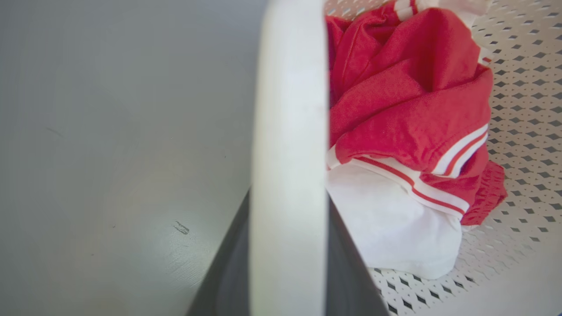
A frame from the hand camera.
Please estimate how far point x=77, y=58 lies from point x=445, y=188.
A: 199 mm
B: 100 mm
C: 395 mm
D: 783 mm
C
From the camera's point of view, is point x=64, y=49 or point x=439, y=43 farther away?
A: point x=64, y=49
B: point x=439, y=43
A
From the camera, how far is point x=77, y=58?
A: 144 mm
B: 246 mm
B
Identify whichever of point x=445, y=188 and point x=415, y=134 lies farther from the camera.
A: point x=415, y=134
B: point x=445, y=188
B
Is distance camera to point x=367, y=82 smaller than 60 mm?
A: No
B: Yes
A
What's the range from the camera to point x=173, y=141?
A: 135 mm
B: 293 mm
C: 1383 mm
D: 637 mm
B
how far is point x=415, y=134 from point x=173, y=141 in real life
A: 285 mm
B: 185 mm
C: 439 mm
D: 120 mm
A
